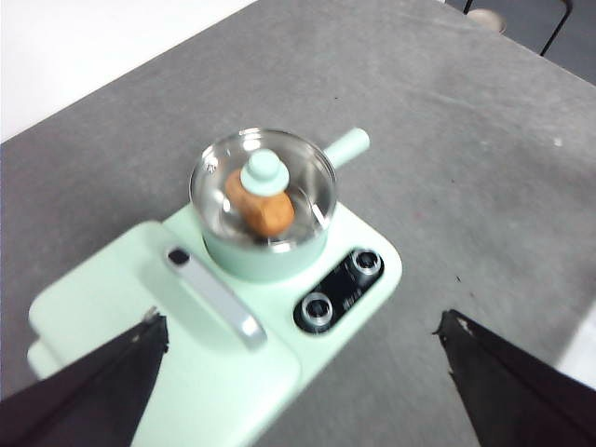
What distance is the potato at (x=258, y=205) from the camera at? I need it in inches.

About 17.4 inches.

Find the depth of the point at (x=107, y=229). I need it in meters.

About 0.573 meters.

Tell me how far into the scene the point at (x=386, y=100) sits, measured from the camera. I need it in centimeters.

About 73.5 centimeters.

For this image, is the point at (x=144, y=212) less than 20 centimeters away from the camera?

No.

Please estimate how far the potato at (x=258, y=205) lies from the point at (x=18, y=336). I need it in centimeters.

About 32.9 centimeters.

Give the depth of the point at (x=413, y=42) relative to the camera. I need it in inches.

About 32.2 inches.

